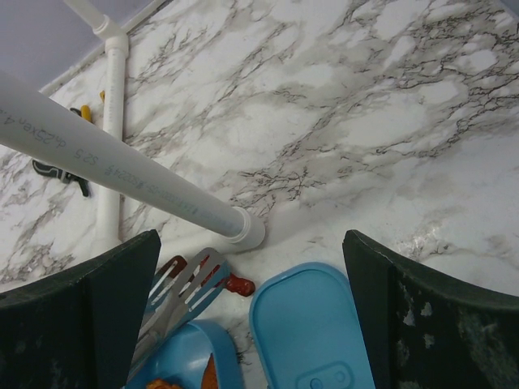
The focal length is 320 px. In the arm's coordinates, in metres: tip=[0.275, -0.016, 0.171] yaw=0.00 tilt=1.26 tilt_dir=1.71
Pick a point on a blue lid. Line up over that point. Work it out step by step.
Blue lid: pixel (305, 327)
Going straight down, the gripper lands at: (325, 273)
Gap right in the picture: about -0.022 m
Gap up in the picture: about -0.044 m
Picture right, in the arm's axes = (cos(yaw), sin(yaw)) = (cos(0.00), sin(0.00)) = (1.000, 0.000)
Picture up, in the arm's axes = (-sin(yaw), cos(yaw)) = (0.000, 1.000)
Move = gap right * picture right + gap up * picture up = -0.022 * (1.000, 0.000) + (-0.044) * (0.000, 1.000) = (-0.022, -0.044) m
Target = tip + move = (0.275, -0.016) + (-0.022, -0.044) = (0.253, -0.060) m
Distance to move = sqrt((-0.022)^2 + (-0.044)^2) = 0.049 m
Lined up to begin with (within 0.02 m)? 0.049 >= 0.02, so no
